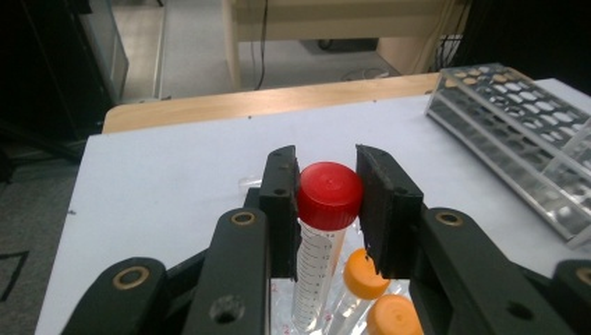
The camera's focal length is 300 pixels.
Which object lies further away from the lens, the spot at (265, 55) or the spot at (246, 235)? spot at (265, 55)
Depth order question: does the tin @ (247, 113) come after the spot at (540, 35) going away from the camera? not in this picture
depth check: the spot at (120, 59) vs the spot at (141, 66), which is farther spot at (141, 66)
the depth at the capped tube @ (321, 231)? Measure in metres. 0.096
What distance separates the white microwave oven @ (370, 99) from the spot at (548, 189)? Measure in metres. white microwave oven not found
